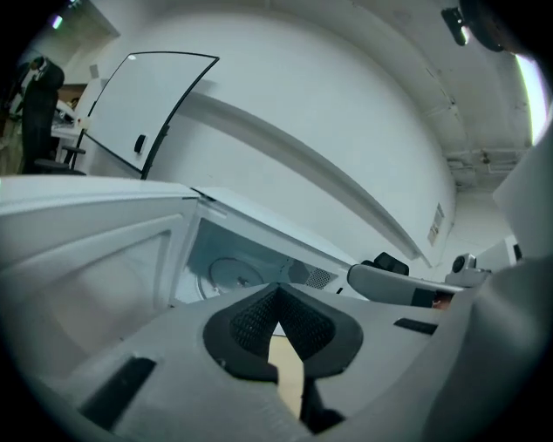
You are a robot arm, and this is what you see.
Q1. In this picture, how far from the camera is the point at [212, 167]? [inches] Tell me briefly.
A1. The point at [212, 167] sits about 34.1 in away.

Q2. what is the distance from camera to the turntable plate at [235, 275] minus the distance to the point at [214, 290]
[inches] Tell me briefly.
A2. 3.7 in.

Q3. Is the camera closer to the point at [257, 183] than to the point at [296, 265]? (yes/no)
A3. No.

Q4. quick q: the point at [284, 229] farther from cam than the point at [380, 218]? (yes/no)
A4. No.

Q5. what is distance of the point at [221, 224] to the camera
[inches] Tell me briefly.
A5. Approximately 7.1 in.

